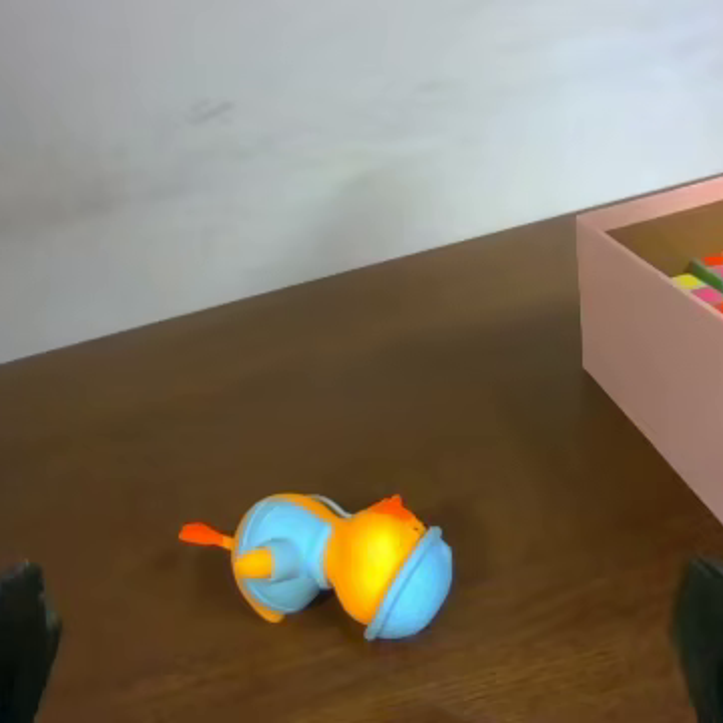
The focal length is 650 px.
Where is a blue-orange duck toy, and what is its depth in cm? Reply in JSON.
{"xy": [308, 549], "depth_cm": 27.9}
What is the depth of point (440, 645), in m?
0.277
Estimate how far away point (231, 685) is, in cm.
28.1
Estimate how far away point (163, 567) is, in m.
0.351
